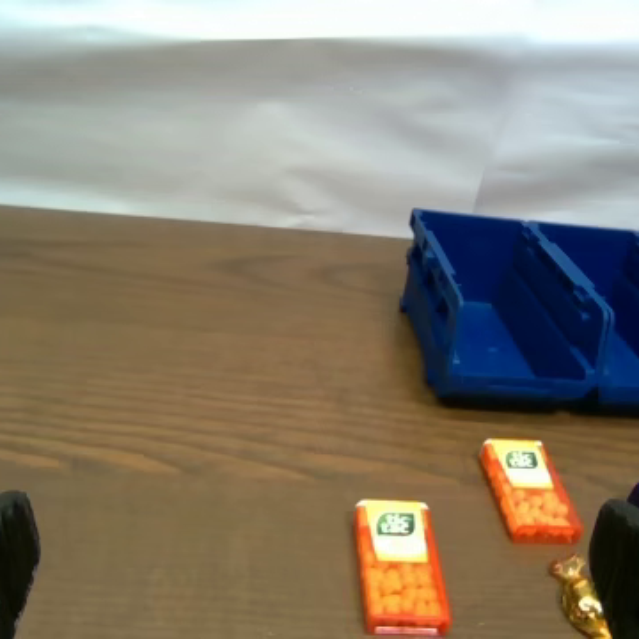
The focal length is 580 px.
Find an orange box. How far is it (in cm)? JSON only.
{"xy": [403, 584], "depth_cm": 26.2}
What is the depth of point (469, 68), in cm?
52.1
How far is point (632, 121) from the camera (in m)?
0.548
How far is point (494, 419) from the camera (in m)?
0.385
